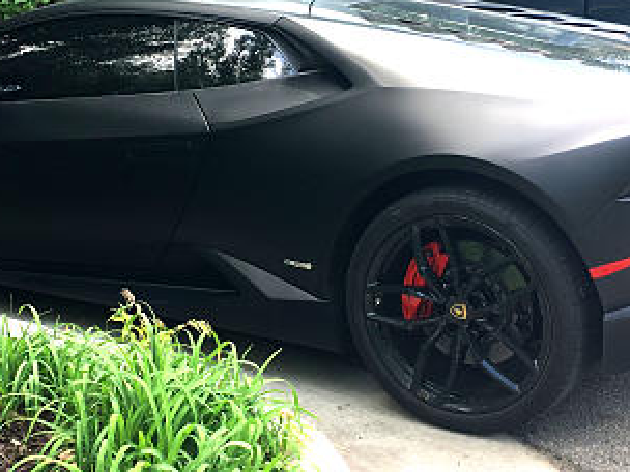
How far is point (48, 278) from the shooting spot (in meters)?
4.43

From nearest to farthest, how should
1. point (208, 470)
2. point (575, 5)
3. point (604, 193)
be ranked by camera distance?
point (208, 470), point (604, 193), point (575, 5)

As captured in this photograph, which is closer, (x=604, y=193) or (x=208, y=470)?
(x=208, y=470)

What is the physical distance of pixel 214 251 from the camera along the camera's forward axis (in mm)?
3995

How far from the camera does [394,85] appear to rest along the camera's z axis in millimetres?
3657

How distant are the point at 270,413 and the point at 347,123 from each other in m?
1.19

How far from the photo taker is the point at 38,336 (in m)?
3.14

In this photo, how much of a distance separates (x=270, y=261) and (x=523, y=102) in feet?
3.34

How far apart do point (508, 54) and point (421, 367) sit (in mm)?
1057

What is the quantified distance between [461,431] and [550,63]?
1.21 m

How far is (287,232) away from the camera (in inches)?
151

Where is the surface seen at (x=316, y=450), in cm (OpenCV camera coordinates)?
(0, 57, 306)

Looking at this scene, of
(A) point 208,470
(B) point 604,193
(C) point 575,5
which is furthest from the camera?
(C) point 575,5

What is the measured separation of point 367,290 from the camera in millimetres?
3677

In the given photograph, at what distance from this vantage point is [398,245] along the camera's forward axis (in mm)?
3617

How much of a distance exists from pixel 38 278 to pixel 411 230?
64.8 inches

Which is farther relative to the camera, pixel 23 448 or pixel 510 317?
pixel 510 317

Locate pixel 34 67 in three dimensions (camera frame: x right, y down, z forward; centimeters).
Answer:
(-111, -67, 446)

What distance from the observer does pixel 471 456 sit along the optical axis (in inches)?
138

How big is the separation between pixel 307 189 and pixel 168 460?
1349 mm

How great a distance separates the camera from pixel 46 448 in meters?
2.72

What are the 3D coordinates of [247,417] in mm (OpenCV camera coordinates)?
(-168, 450, 2861)

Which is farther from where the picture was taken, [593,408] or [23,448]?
[593,408]
